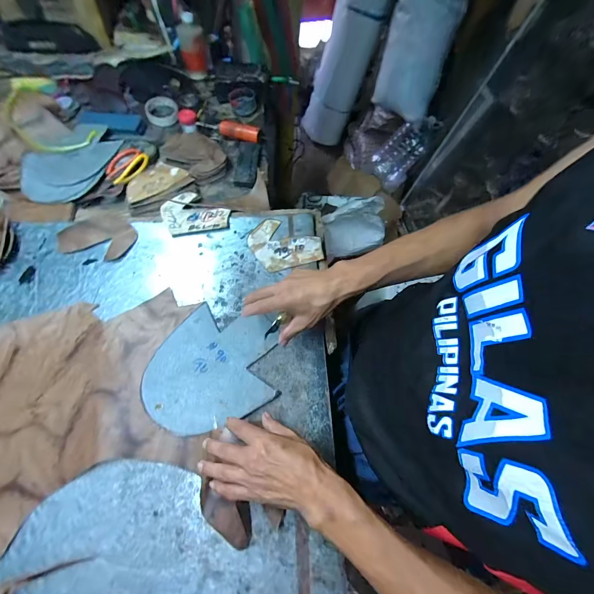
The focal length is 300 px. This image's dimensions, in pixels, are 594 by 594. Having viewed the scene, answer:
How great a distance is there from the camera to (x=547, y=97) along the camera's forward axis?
48.68 inches

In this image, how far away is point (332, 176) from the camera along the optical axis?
1.70m

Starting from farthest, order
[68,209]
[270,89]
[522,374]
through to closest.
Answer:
[270,89] > [68,209] > [522,374]

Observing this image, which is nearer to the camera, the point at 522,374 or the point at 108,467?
the point at 522,374

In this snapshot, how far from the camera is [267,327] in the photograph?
515 millimetres

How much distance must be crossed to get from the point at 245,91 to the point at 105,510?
3.308ft

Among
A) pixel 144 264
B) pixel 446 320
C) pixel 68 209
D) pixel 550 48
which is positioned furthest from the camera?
pixel 550 48

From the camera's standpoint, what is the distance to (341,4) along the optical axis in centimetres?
140.5

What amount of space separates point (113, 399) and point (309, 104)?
2.16 m

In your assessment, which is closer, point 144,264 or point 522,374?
point 522,374

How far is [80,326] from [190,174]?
0.39 meters

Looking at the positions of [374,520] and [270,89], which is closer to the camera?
[374,520]

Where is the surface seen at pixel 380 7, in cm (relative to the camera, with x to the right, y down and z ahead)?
(42.8, -148.6, 151.4)

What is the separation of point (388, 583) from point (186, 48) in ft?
4.11

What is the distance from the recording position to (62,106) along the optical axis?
30.91 inches

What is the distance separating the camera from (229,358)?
49.1cm

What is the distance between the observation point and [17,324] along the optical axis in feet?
1.63

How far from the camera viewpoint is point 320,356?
1.628 ft

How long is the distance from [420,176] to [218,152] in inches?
51.74

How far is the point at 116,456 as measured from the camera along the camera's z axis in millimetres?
417

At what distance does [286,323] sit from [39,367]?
401 millimetres

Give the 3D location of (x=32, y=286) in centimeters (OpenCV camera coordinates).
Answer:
(-49.2, -2.0, 54.8)

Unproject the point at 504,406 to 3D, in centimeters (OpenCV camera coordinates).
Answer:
(15.3, 8.1, 21.8)
